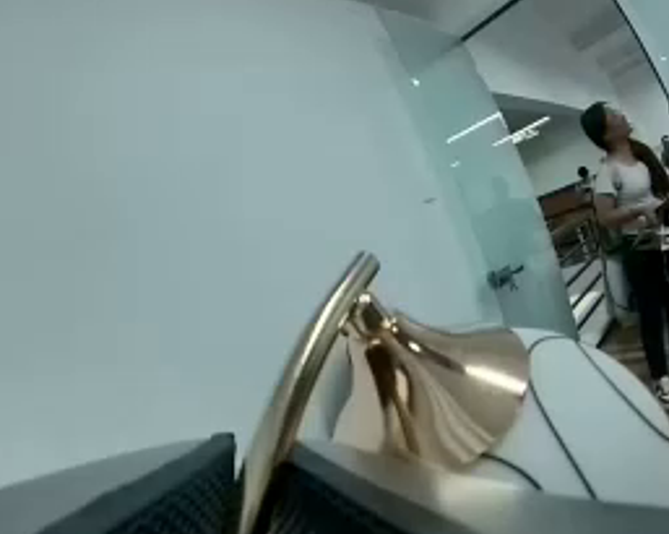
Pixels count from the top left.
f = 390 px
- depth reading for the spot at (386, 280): 1.37m
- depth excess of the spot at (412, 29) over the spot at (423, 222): 0.31m
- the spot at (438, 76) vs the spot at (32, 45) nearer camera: the spot at (32, 45)
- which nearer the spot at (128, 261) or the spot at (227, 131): the spot at (128, 261)
